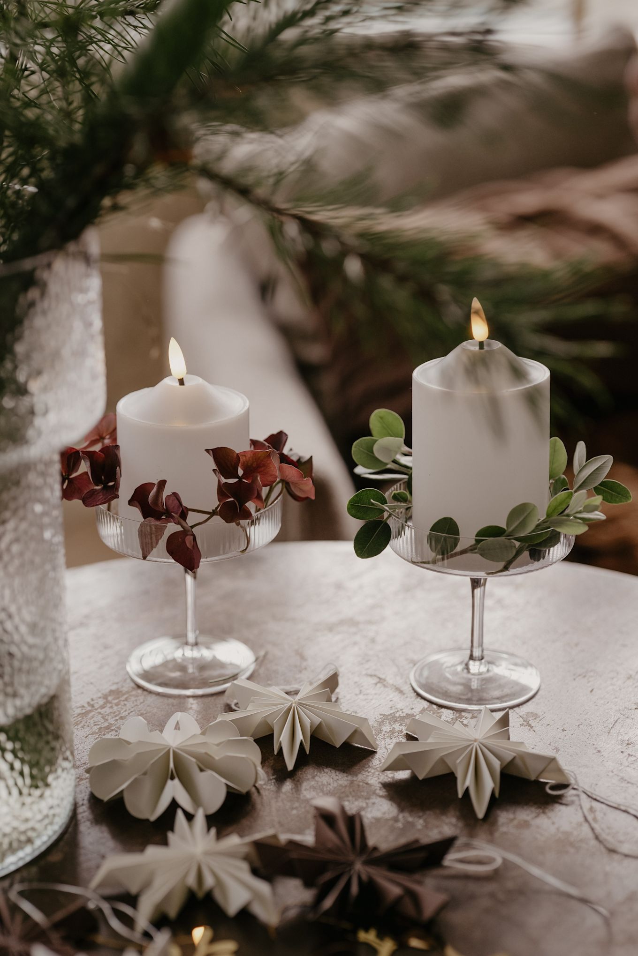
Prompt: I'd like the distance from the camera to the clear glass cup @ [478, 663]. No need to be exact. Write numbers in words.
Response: Eighty-eight centimetres.

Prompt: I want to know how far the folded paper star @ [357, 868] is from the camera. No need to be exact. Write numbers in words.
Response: Seventy centimetres.

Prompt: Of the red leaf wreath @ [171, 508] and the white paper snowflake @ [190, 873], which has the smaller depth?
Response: The white paper snowflake.

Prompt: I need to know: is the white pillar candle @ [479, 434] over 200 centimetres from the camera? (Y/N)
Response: N.

